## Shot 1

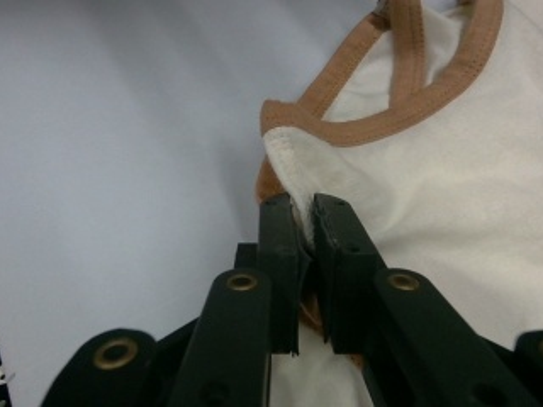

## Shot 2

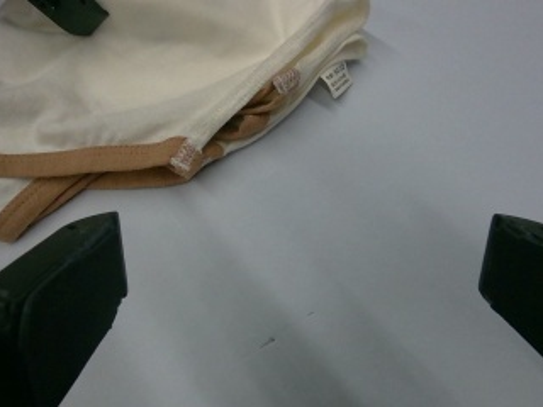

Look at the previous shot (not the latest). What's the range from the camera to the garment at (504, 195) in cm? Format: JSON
{"value_cm": 11.8}
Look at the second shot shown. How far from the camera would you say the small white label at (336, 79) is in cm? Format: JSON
{"value_cm": 18.0}
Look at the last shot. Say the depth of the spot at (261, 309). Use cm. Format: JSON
{"value_cm": 14.2}
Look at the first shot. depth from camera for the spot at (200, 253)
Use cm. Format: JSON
{"value_cm": 12.2}
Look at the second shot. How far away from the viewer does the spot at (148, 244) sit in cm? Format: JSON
{"value_cm": 15.8}
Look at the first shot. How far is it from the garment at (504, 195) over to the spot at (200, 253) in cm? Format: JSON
{"value_cm": 10.0}
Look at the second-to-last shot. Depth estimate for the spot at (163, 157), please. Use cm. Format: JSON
{"value_cm": 13.5}
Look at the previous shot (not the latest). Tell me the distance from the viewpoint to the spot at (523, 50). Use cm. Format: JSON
{"value_cm": 16.2}
